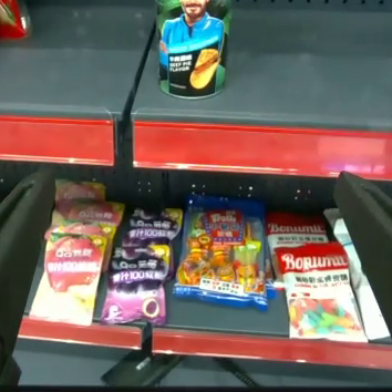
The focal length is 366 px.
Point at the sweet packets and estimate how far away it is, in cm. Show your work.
Position in the image: (221, 253)
Edge pixels: (181, 243), (265, 256)
Span in pixels = √((265 − 181)² + (256 − 243)²) = 85 px
True span ≈ 15.5 cm
Distance from the camera = focal length × true span / span in pixels = 366 × 15.5 / 85 = 66.7 cm
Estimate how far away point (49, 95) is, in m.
0.345
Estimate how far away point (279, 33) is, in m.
0.460
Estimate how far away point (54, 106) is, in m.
0.329
